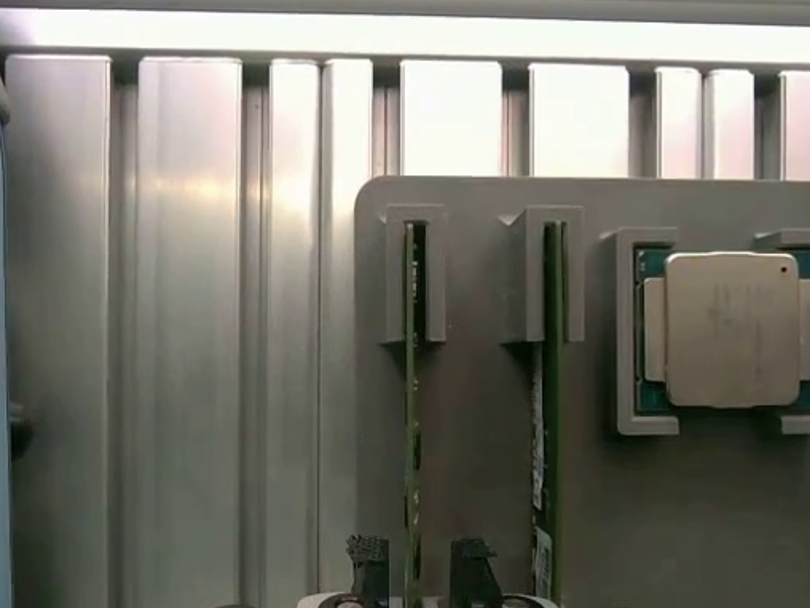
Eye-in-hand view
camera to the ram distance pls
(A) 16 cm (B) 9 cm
A
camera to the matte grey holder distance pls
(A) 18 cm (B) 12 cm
A
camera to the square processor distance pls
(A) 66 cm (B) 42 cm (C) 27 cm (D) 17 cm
D
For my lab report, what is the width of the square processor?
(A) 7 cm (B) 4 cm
B
